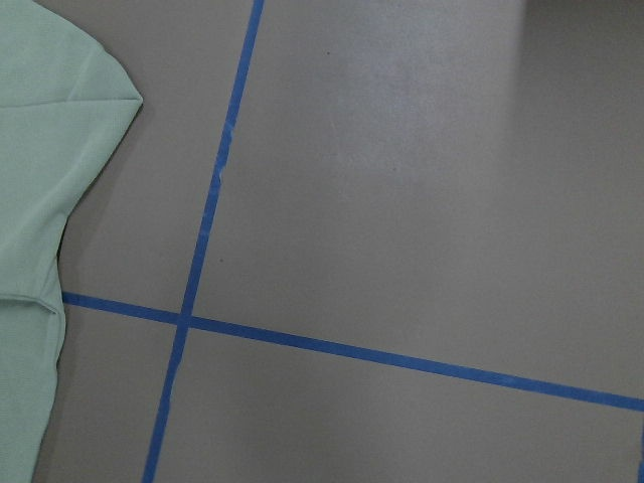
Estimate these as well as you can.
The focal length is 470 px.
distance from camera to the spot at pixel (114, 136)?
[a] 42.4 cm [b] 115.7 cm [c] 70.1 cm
a
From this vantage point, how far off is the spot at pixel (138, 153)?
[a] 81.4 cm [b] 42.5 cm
b
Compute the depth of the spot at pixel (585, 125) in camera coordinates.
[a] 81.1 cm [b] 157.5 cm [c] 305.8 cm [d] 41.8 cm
d
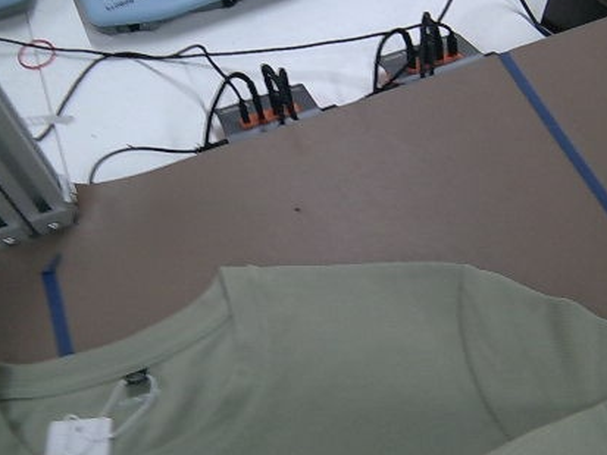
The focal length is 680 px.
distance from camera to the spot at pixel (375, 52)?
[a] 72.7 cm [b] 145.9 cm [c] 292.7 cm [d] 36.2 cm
a
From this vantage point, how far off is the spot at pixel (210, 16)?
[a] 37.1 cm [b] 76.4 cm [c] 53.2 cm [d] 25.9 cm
b
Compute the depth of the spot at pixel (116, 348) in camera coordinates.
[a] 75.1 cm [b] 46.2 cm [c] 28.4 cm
b
